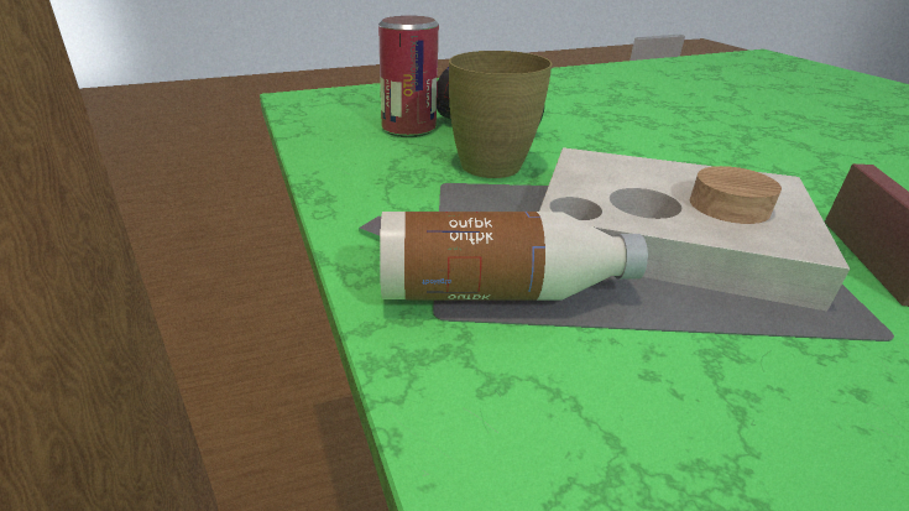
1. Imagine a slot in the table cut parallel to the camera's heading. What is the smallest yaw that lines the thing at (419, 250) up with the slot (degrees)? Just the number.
85
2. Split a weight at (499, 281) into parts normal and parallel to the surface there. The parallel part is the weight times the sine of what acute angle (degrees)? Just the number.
89
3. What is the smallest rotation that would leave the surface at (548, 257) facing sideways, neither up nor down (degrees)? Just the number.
30
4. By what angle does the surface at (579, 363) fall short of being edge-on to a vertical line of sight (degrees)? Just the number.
90
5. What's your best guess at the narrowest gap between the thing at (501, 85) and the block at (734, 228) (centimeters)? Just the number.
3.0
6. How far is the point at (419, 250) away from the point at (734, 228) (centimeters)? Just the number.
22.7
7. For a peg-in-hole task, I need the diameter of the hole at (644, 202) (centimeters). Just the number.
5.2
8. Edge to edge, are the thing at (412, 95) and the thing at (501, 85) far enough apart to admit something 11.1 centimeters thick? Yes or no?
no
